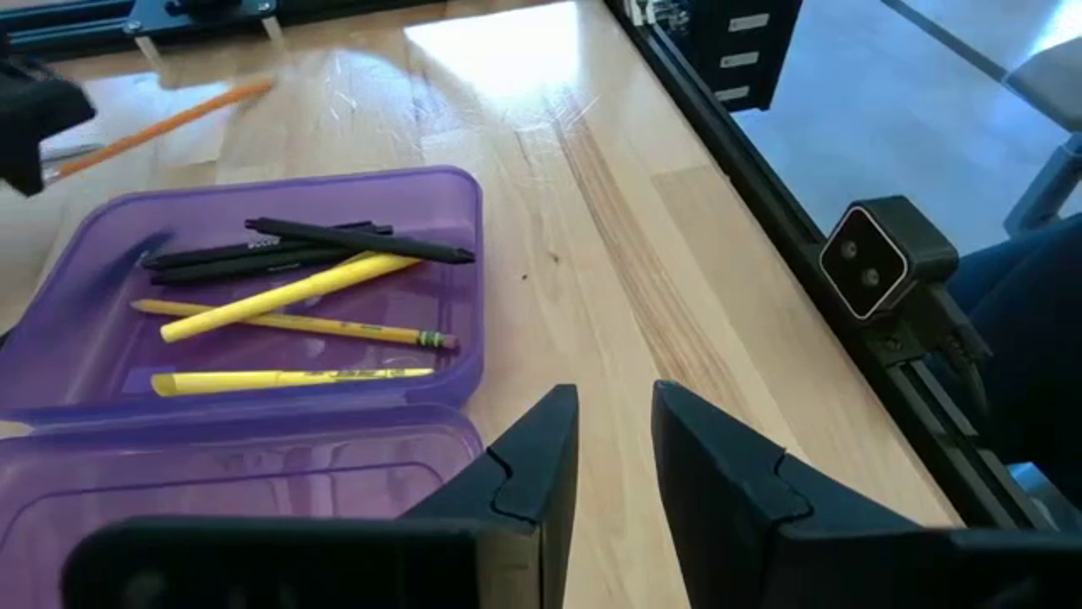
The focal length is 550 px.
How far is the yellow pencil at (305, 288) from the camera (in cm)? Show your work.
Real span ≈ 12.5 cm
Endpoints: (162, 336), (399, 257)
Span in the image = sqrt((399 - 162)^2 + (336 - 257)^2) = 250 px
Distance = focal length * real span / span in the image = 550 * 12.5 / 250 = 27.5 cm
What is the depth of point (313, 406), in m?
0.239
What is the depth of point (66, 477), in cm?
24.6
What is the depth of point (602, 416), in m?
0.258
